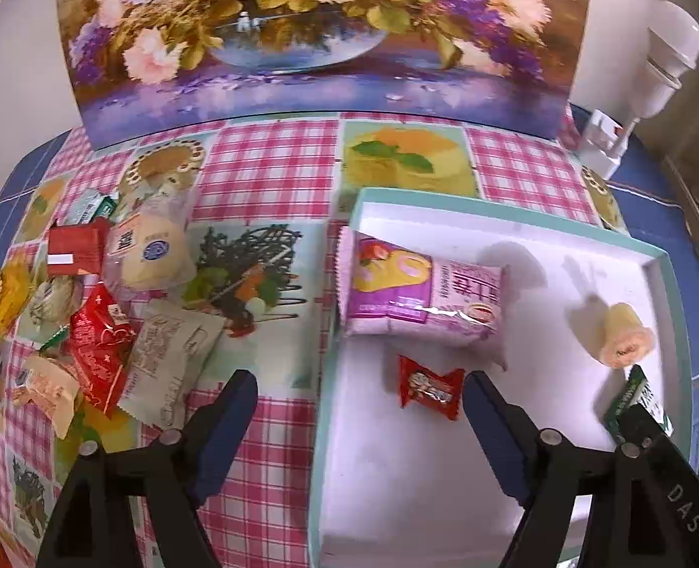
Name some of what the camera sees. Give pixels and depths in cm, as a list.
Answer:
- purple cake-roll pack (422, 294): 14.5 cm
- flower painting (319, 26): 20.4 cm
- small red candy (430, 390): 15.0 cm

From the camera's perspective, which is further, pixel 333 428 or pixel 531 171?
pixel 531 171

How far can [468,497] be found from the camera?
0.451 feet

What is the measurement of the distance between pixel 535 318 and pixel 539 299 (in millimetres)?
15

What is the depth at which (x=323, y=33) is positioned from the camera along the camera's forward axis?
20.8 cm

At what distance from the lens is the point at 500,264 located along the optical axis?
19.6cm

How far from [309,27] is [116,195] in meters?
0.237

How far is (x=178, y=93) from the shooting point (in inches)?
9.76

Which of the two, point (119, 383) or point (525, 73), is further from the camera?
point (525, 73)

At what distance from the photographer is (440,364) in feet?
0.562

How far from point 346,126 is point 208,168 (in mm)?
133

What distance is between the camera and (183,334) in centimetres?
17.1

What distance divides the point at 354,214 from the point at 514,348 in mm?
130

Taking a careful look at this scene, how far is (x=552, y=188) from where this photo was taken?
0.231 m

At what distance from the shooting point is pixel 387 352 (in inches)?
6.89

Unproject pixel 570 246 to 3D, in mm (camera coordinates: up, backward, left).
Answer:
(31, -199, -175)

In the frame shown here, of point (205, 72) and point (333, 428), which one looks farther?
point (205, 72)

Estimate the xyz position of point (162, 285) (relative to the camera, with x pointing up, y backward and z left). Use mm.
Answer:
(0, -169, 118)
